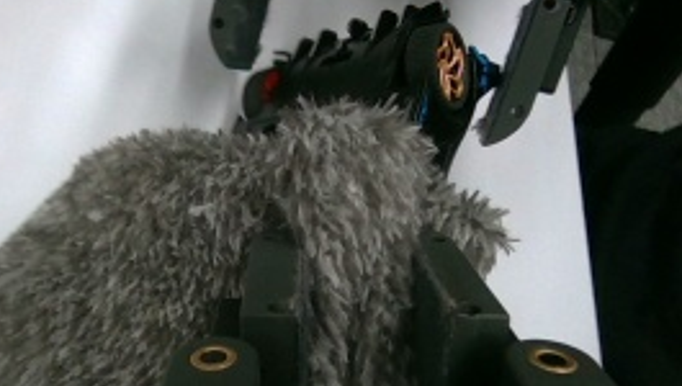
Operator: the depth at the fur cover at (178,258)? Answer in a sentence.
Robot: The distance from the camera to the fur cover at (178,258) is 0.099 metres.
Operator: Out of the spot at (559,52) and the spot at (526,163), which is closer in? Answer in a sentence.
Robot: Between the spot at (559,52) and the spot at (526,163), the lens is nearest to the spot at (559,52).
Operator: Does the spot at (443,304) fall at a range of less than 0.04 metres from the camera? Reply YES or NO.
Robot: NO
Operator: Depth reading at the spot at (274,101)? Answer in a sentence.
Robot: The distance from the camera to the spot at (274,101) comes out to 0.165 metres.
